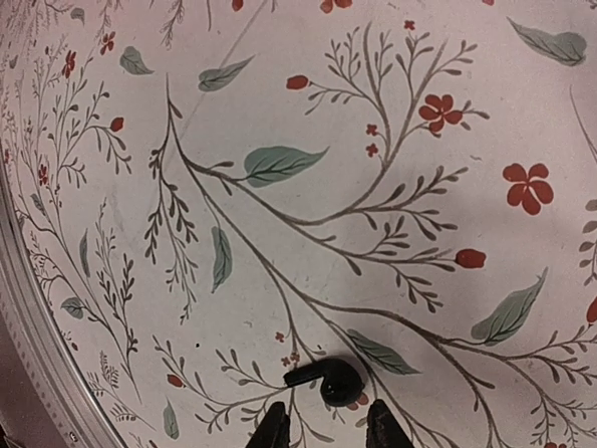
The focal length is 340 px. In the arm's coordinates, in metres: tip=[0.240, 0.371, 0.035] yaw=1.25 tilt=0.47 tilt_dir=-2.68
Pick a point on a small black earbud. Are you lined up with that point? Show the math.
Small black earbud: at (342, 386)
Going straight down, the gripper lands at: (349, 377)
Offset right in the image ≈ -0.002 m
Offset up in the image ≈ -0.004 m
Image right, in the arm's axes = (cos(yaw), sin(yaw)) = (cos(1.25), sin(1.25)) = (0.315, 0.949)
Image up, in the arm's axes = (-sin(yaw), cos(yaw)) = (-0.949, 0.315)
Move = offset right × image right + offset up × image up = -0.002 × (0.315, 0.949) + (-0.004) × (-0.949, 0.315) = (0.003, -0.003) m
New position = tip + move = (0.240, 0.371) + (0.003, -0.003) = (0.243, 0.368) m
Length of the move = √(0.003² + (-0.003)²) = 0.004 m
Lined up (within 0.02 m)? 0.004 < 0.02, so yes
